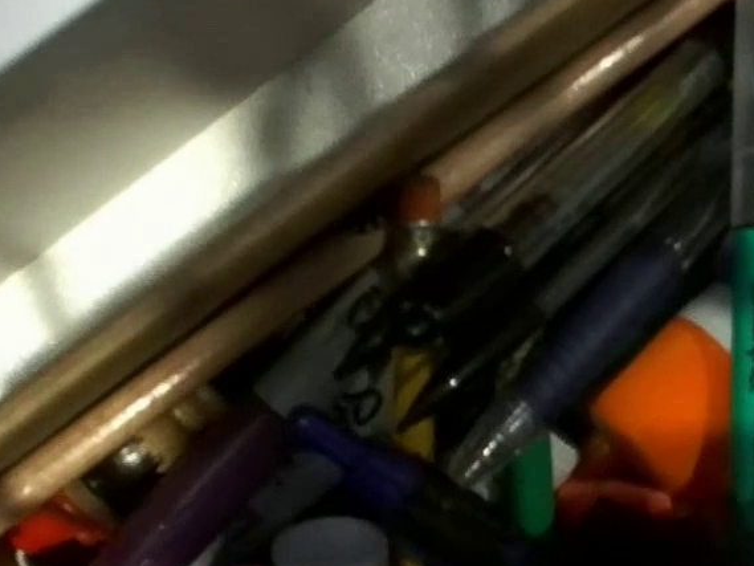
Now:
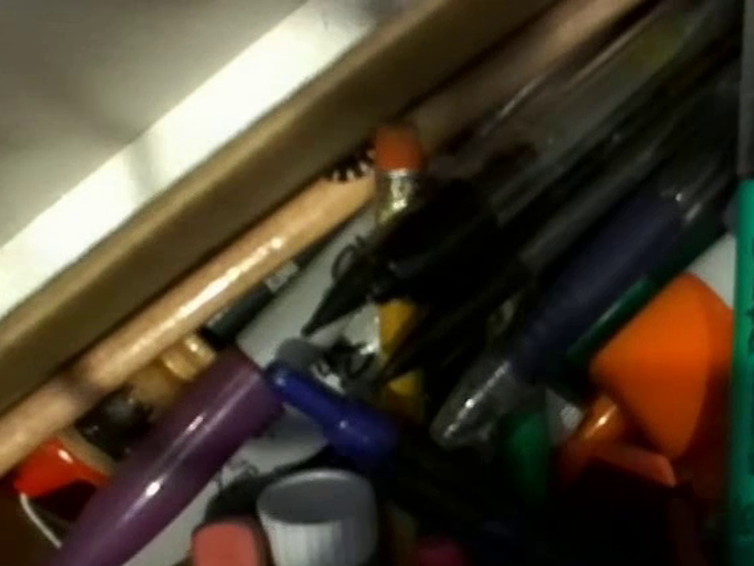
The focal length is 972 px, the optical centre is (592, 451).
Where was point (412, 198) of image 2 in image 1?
[432, 247]
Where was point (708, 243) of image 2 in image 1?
[697, 291]
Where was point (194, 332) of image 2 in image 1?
[205, 382]
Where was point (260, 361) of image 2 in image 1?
[278, 409]
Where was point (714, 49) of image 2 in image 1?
[698, 114]
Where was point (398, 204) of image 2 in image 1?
[418, 253]
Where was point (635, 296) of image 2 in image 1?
[635, 340]
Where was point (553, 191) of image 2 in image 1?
[564, 241]
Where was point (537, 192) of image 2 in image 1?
[551, 241]
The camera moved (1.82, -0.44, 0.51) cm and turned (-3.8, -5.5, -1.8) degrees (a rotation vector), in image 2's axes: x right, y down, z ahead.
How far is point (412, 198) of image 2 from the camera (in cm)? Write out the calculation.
In image 1: (432, 247)
Lens distortion: small
Without the rotation = (432, 247) rotated by (3.8, 5.5, 1.8) degrees = (532, 178)
Shift in x = 532 - 412 = 120 px
Pixels from centre = 532 - 592 = -60 px
Depth = (focal length × move right - pixels from centre × move ahead) / shift = (972 × 1.82 - (-60) × 0.51) / 120 = (1769.04 - (-30.6)) / 120 = 1799.64 / 120 = 15.0 cm
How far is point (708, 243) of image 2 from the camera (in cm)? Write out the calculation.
In image 1: (697, 291)
Lens distortion: small
Without the rotation = (697, 291) rotated by (3.8, 5.5, 1.8) degrees = (801, 226)
Shift in x = 801 - 708 = 93 px
Pixels from centre = 801 - 592 = 209 px
Depth = (focal length × move right - pixels from centre × move ahead) / shift = (972 × 1.82 - 209 × 0.51) / 93 = (1769.04 - 106.59) / 93 = 1662.45 / 93 = 17.9 cm
